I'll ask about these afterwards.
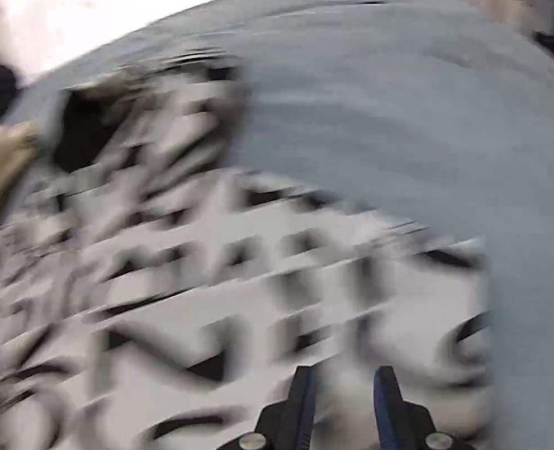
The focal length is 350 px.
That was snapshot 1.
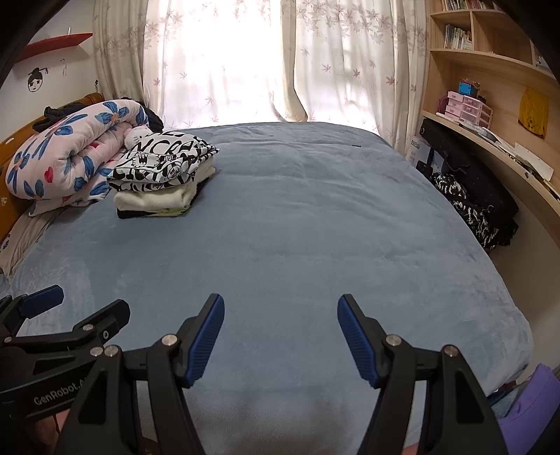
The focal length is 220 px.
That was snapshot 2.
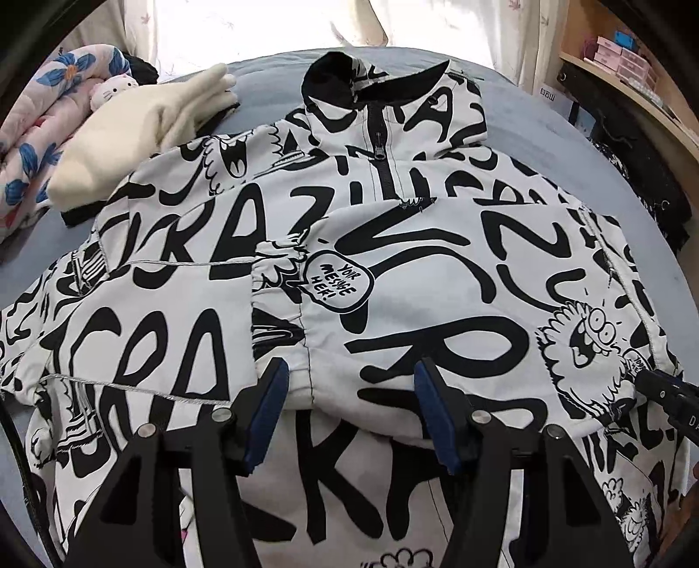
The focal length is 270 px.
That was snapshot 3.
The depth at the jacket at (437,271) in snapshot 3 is 166 millimeters.
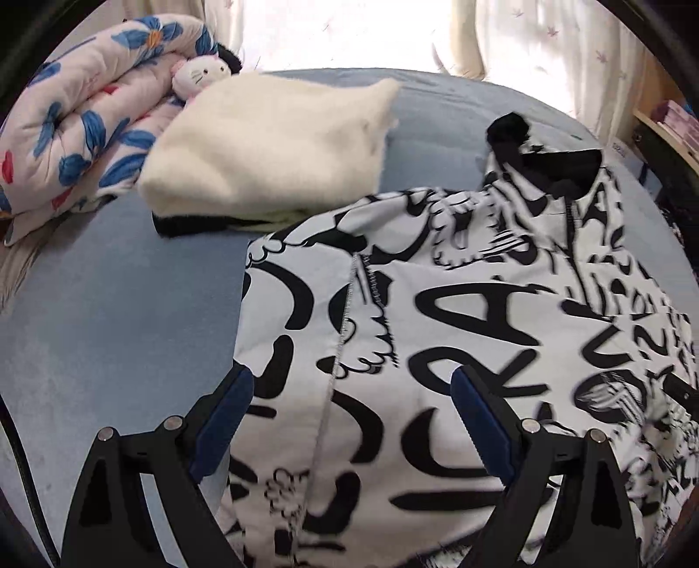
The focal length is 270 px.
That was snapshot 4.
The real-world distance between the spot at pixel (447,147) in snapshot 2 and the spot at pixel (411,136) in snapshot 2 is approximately 398 millimeters.
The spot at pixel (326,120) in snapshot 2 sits 1211 millimeters from the camera.
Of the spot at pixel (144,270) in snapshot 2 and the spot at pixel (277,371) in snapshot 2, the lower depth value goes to the spot at pixel (277,371) in snapshot 2.
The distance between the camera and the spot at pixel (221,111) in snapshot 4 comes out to 231 millimeters.
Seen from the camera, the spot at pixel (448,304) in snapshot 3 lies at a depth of 154 millimeters.
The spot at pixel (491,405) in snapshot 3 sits 114 millimeters from the camera.
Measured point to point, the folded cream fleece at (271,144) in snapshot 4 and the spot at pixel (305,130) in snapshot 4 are 36 millimeters apart.
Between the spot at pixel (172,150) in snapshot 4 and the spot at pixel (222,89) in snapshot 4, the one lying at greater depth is the spot at pixel (222,89) in snapshot 4.
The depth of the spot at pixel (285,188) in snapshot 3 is 228 millimeters.
